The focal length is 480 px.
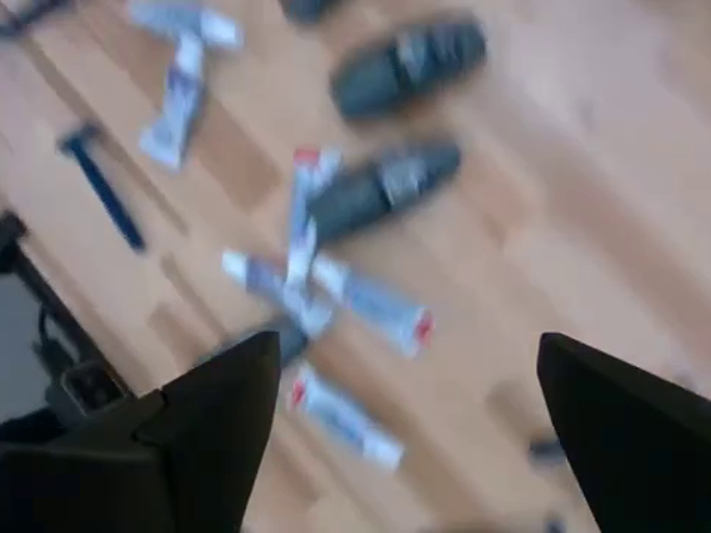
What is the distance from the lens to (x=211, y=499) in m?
0.072

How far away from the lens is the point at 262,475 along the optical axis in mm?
398

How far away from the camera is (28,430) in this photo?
17.55 inches

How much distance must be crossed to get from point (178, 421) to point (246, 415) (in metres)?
0.021

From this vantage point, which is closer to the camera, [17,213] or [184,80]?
[184,80]

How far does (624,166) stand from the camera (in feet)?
1.049

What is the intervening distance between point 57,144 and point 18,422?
0.258 m

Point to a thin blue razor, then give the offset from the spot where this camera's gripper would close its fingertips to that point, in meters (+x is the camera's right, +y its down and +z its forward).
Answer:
[105,187], offset (-0.222, -0.086, 0.298)

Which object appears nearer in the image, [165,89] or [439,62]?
[439,62]

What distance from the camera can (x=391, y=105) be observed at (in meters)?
0.336

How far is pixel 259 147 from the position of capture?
0.380m

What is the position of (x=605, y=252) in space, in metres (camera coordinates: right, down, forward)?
(0.172, -0.010, 0.326)

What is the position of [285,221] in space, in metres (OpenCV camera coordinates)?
(-0.055, -0.035, 0.379)

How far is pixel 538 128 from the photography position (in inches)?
13.04

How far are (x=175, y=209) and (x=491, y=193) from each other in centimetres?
25.3

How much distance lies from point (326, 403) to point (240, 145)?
212 mm

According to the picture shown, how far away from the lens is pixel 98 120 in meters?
0.413

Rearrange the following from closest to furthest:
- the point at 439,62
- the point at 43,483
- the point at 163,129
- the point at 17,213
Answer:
the point at 43,483 < the point at 439,62 < the point at 163,129 < the point at 17,213
